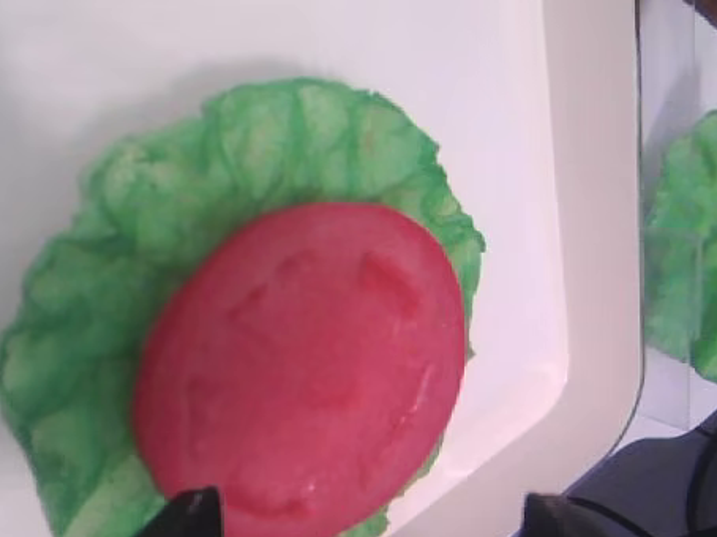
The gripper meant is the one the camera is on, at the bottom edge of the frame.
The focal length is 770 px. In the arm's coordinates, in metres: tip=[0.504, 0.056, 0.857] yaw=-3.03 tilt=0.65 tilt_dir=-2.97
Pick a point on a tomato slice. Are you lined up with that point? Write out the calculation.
Tomato slice: at (304, 376)
Where the gripper would land, going straight down: (231, 422)
Gap right in the image: about 0.017 m
Gap up in the image: about 0.006 m
Image right, in the arm's axes = (cos(yaw), sin(yaw)) = (cos(-3.03), sin(-3.03)) = (-0.994, -0.111)
Image up, in the arm's axes = (-sin(yaw), cos(yaw)) = (0.111, -0.994)
Move = gap right * image right + gap up * image up = 0.017 * (-0.994, -0.111) + 0.006 * (0.111, -0.994) = (-0.016, -0.008) m
New position = tip + move = (0.504, 0.056) + (-0.016, -0.008) = (0.488, 0.048) m
Length of the move = sqrt((-0.016)^2 + (-0.008)^2) = 0.018 m
Lined up (within 0.02 m)? 0.018 < 0.02, so yes
